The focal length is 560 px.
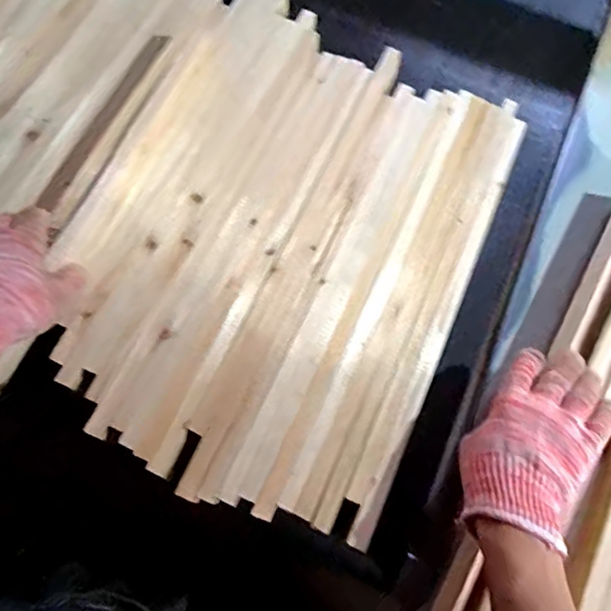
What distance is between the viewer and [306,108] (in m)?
0.637

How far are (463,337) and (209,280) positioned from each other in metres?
0.270

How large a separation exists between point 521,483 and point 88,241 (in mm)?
446

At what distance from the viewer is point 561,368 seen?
1.680 feet

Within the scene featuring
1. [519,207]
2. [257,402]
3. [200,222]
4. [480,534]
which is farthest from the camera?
[519,207]

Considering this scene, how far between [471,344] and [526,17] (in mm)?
458

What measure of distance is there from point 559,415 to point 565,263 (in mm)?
214

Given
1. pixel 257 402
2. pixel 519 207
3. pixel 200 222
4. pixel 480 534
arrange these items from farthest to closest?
pixel 519 207 > pixel 200 222 > pixel 257 402 > pixel 480 534

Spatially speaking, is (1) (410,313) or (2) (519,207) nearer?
(1) (410,313)

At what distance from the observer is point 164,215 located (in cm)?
58.5

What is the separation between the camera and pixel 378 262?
574mm

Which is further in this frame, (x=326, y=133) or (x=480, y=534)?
(x=326, y=133)

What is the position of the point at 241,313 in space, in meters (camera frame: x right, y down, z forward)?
(-0.063, 0.007, 0.552)

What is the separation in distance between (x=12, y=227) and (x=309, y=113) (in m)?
0.331

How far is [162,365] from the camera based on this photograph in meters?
0.533

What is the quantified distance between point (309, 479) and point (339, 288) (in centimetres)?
18.6

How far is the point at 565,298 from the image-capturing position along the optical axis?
0.587 meters

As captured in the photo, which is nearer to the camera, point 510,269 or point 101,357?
point 101,357

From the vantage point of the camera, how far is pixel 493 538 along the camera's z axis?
412 mm

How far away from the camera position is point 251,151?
61.5 cm

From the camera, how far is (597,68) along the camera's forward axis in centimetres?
70.2

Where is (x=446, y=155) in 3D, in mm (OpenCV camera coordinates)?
(156, -165, 623)

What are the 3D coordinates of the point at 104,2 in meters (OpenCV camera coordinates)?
(-0.247, -0.371, 0.690)
